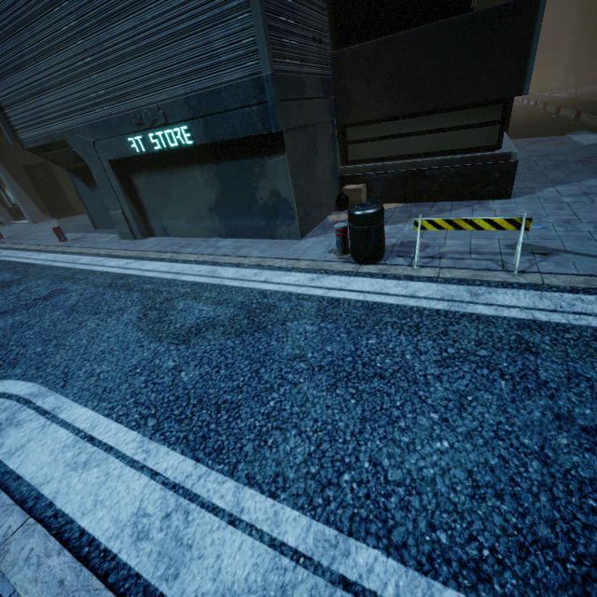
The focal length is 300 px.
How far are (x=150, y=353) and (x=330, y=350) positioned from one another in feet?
7.86

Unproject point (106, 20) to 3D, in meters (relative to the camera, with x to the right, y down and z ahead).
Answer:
(-3.68, -5.34, 5.72)

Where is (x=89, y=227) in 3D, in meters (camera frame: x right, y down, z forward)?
(-8.24, -2.81, 11.74)

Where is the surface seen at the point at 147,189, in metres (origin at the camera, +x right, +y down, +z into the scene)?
(-4.03, -2.91, 7.98)

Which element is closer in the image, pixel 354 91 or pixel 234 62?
pixel 234 62

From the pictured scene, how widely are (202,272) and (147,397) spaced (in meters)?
3.23

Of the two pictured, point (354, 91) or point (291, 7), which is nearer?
point (291, 7)

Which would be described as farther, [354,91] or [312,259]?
[354,91]

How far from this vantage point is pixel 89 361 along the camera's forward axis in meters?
4.02

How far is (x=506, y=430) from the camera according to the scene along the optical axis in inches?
92.1

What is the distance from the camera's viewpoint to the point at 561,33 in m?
63.1

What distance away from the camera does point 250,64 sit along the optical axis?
5.00 meters

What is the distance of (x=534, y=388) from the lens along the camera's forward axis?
8.59 ft

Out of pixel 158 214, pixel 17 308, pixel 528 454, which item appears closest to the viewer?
pixel 528 454

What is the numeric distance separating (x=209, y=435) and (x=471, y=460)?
2.15 metres

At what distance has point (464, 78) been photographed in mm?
6141

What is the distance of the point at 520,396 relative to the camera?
8.43ft

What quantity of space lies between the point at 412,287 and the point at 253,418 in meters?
2.88

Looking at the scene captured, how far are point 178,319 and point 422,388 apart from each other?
11.6 ft

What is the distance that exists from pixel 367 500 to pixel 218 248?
6078 millimetres

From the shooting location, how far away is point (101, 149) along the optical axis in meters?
7.62

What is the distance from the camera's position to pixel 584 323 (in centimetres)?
320

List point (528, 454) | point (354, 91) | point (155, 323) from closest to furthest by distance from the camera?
point (528, 454), point (155, 323), point (354, 91)
